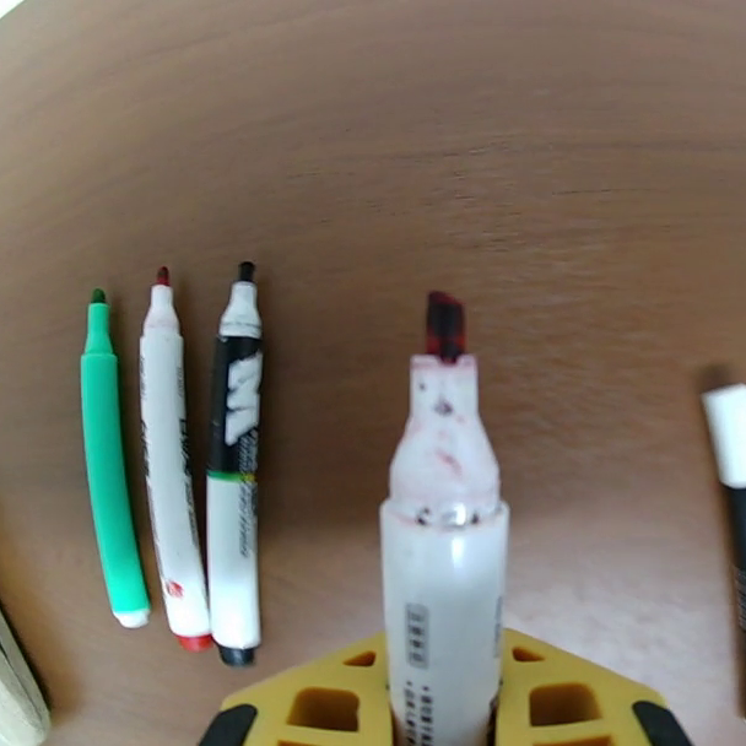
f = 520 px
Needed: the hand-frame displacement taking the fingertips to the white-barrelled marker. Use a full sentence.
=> Relative to the jaws and in their own frame, the white-barrelled marker is 0.1 inches to the left, 1.7 inches up and 0.7 inches back.
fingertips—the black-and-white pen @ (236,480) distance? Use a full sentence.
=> Measured from the fingertips, the black-and-white pen @ (236,480) is 3.5 inches away.
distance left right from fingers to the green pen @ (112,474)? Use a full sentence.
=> Lining my fingers up with the green pen @ (112,474) takes a sideways move of 4.7 inches to the left.
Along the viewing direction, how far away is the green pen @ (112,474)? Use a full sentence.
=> In this image, the depth of the green pen @ (112,474) is roughly 5.8 inches.
